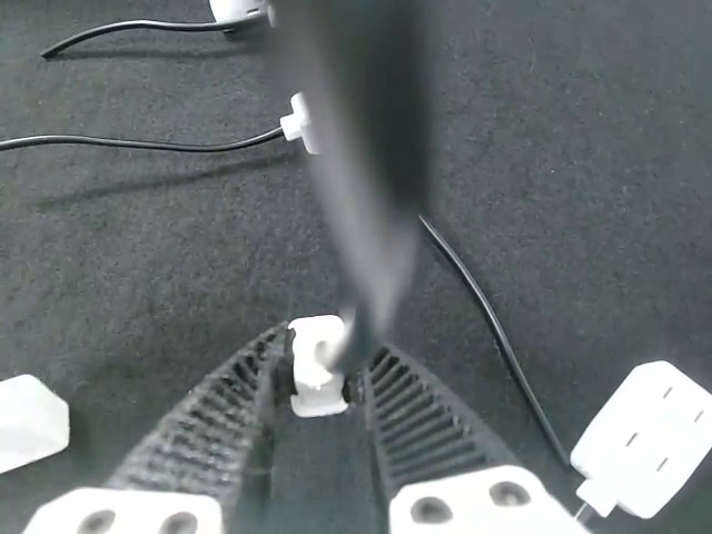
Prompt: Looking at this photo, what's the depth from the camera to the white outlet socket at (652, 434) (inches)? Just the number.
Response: 6.7

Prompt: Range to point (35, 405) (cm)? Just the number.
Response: 18.7

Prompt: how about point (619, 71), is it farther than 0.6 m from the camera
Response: no

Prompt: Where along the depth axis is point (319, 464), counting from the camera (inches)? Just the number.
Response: 7.6

